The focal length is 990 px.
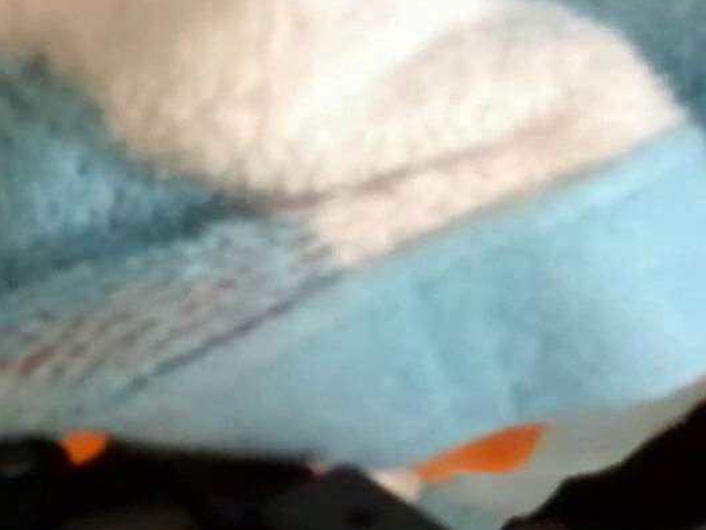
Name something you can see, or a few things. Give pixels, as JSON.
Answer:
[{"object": "blue-and-white towel", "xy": [336, 47]}]

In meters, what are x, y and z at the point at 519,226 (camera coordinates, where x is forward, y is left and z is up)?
(0.107, -0.018, 0.004)

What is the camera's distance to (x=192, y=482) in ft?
0.352

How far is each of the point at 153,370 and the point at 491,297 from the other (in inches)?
1.48

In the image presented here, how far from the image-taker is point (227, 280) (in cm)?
10.7

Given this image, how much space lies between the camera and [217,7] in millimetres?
100

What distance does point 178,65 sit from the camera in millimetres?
102

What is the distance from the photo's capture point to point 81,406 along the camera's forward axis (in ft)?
0.353

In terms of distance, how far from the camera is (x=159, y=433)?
11.1cm

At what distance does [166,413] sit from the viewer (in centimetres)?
10.9

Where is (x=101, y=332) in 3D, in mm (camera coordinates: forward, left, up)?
(106, 27, -7)

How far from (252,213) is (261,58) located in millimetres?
18

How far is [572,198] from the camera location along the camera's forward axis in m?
0.107

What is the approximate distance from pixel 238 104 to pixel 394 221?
0.068 ft
